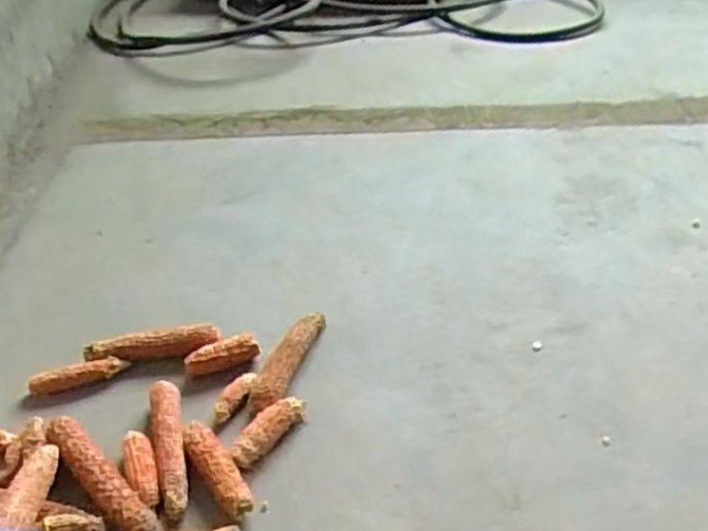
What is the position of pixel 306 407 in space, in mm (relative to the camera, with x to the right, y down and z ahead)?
(-59, 176, 893)

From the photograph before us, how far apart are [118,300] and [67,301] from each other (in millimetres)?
78

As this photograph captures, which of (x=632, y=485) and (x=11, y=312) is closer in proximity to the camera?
(x=632, y=485)

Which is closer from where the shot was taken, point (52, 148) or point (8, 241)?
point (8, 241)

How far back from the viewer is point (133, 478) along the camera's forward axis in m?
0.805

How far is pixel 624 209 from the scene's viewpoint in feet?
4.040

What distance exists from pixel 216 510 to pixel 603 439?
45.4 centimetres

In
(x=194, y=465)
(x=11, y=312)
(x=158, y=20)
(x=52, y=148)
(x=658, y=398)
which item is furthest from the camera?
(x=158, y=20)

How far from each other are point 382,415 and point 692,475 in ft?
1.160

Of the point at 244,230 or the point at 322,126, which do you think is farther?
the point at 322,126

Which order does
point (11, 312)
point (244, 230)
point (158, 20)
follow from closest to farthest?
point (11, 312)
point (244, 230)
point (158, 20)

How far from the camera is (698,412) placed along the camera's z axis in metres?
0.902

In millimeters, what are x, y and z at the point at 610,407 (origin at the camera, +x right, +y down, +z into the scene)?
(312, 174, 906)

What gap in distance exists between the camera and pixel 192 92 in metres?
1.580

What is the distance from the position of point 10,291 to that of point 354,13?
1.001 m

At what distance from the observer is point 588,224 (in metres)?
1.206

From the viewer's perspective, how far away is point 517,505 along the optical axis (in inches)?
31.89

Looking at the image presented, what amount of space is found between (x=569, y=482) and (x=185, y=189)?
2.627 ft

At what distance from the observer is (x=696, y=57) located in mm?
1608

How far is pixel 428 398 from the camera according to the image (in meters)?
0.929

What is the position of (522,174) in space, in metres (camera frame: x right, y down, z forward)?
(0.294, -0.159, 1.318)

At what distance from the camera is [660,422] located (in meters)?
0.893

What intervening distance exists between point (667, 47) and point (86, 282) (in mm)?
1307
